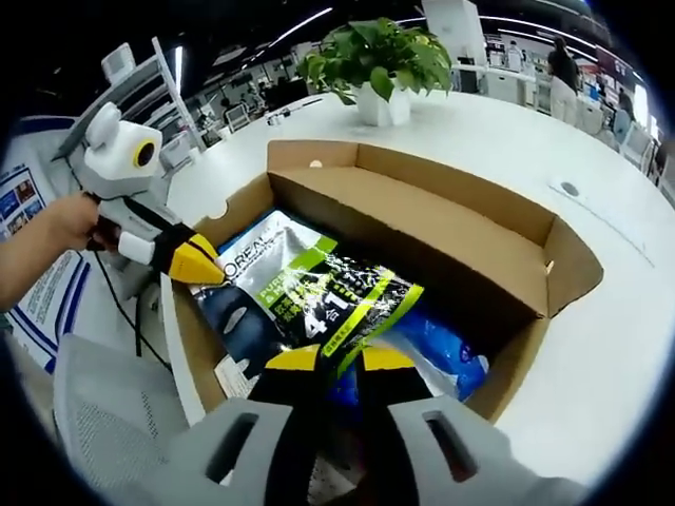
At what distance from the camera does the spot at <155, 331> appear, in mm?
Roughly 1218 mm from the viewpoint.
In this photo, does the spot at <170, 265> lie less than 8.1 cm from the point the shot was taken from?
nope
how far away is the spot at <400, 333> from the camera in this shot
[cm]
Roughly 13.7 cm from the viewpoint.
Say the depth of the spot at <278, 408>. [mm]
I'd say 55 mm.
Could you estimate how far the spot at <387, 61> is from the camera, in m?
It's 0.336 m away.
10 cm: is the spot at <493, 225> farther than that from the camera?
yep
